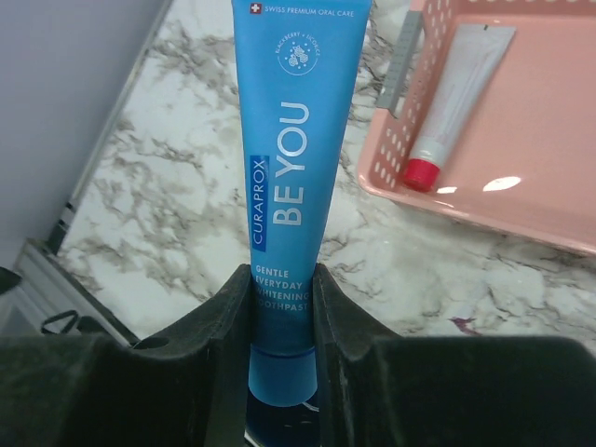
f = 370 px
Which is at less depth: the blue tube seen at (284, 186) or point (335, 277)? the blue tube seen at (284, 186)
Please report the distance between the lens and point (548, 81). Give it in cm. 30.1 centimeters
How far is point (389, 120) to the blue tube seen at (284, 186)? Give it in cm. 18.9 centimeters
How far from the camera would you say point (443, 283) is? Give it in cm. 31.4 centimeters
